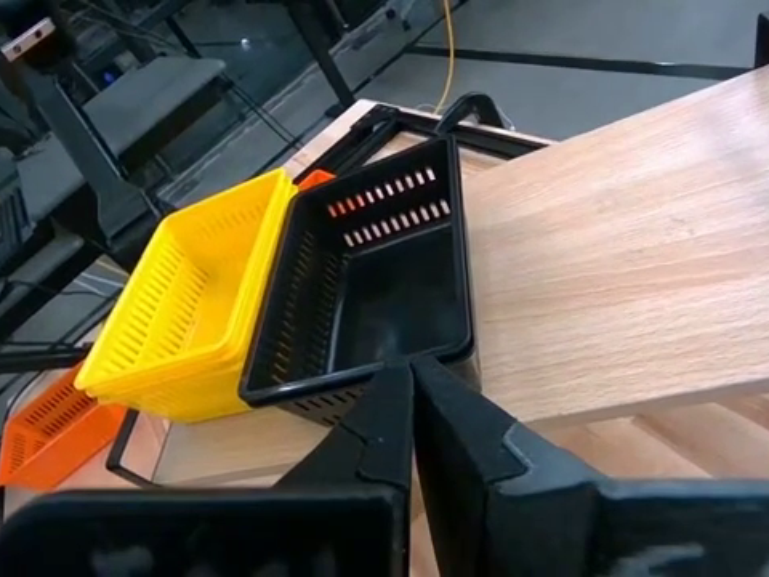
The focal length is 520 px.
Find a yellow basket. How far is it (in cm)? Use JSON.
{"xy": [164, 366], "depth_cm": 27.5}
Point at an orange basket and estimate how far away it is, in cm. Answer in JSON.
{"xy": [50, 417], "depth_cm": 68.9}
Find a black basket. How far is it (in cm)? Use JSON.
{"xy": [366, 303], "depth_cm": 32.6}
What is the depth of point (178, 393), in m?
0.30
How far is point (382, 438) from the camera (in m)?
0.07
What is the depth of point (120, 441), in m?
0.31
